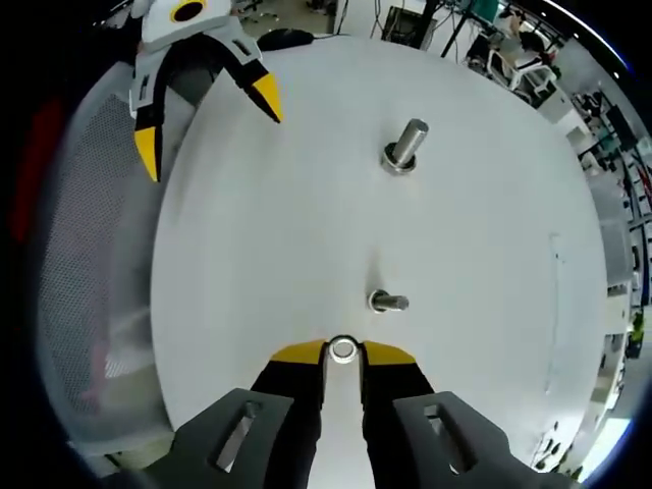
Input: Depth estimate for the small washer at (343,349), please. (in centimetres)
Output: about 12.1 centimetres
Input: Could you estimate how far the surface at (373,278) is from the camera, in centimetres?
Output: about 18.9 centimetres
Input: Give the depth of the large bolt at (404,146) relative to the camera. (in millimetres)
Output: about 177 millimetres
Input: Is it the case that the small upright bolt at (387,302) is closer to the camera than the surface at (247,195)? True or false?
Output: true
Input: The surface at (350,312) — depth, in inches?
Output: about 7.1 inches
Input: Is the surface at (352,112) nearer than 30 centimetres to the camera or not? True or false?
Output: true
